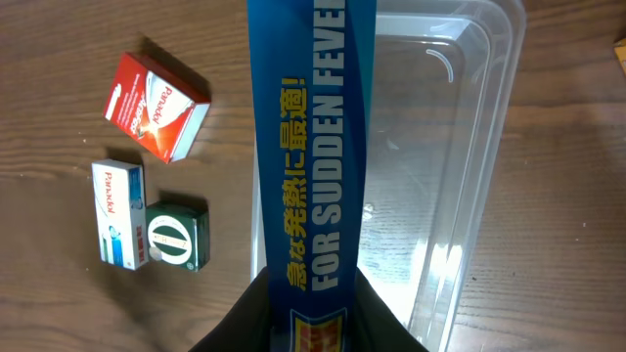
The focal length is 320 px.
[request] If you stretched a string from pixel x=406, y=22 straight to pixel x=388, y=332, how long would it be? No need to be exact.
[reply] 24 centimeters
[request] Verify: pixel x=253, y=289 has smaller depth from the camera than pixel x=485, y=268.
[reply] Yes
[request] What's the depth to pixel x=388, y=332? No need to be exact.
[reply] 6 centimeters
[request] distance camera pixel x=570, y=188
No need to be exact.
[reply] 24 centimeters
